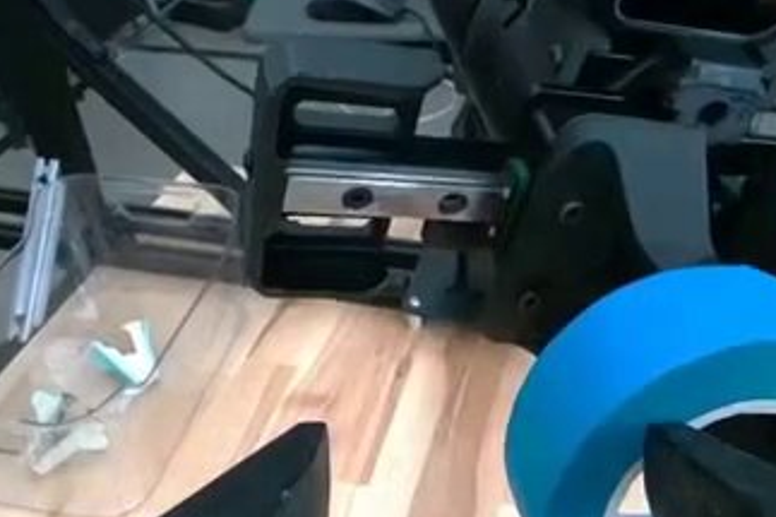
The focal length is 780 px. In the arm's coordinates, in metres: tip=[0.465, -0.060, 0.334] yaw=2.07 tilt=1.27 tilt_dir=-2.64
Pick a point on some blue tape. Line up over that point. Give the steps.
Blue tape: at (700, 388)
Going straight down, the gripper lands at: (497, 504)
Error right in the image: about 0.027 m
Error up in the image: about 0.004 m
Image right, in the arm's axes = (cos(yaw), sin(yaw)) = (cos(2.07), sin(2.07)) = (-0.479, 0.878)
Image up, in the arm's axes = (-sin(yaw), cos(yaw)) = (-0.878, -0.479)
Move = error right * image right + error up * image up = 0.027 * (-0.479, 0.878) + 0.004 * (-0.878, -0.479) = (-0.016, 0.022) m
Target = tip + move = (0.465, -0.060) + (-0.016, 0.022) = (0.449, -0.038) m
Length of the move = sqrt((-0.016)^2 + 0.022^2) = 0.027 m
Lined up before moving (within 0.02 m)? 0.027 >= 0.02, so no
